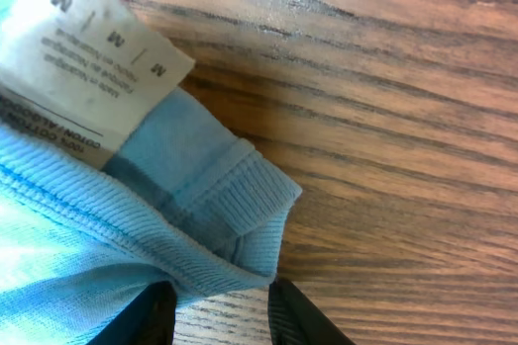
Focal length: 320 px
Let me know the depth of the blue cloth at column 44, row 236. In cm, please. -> 9.2
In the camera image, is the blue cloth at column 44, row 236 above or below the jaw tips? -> above
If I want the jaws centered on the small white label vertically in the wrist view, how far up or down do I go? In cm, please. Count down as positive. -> -5.7
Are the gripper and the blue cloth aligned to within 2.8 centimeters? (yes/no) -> no
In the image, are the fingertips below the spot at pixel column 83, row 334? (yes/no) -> no
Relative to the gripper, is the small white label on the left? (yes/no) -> yes
